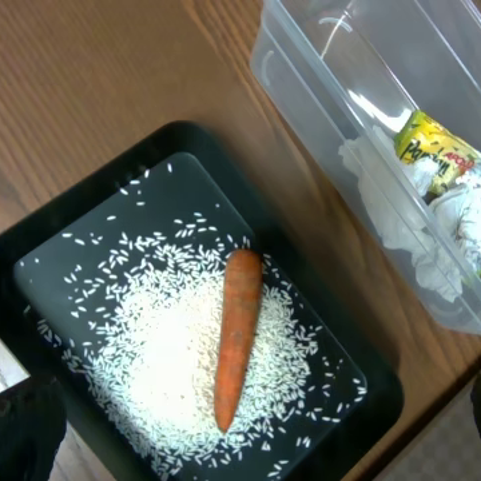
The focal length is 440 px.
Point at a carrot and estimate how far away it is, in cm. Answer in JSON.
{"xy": [243, 271], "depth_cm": 31.3}
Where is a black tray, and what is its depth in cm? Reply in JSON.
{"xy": [0, 274], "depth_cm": 29.7}
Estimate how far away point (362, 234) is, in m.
0.37
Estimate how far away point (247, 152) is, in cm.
35.3
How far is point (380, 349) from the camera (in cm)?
36.1
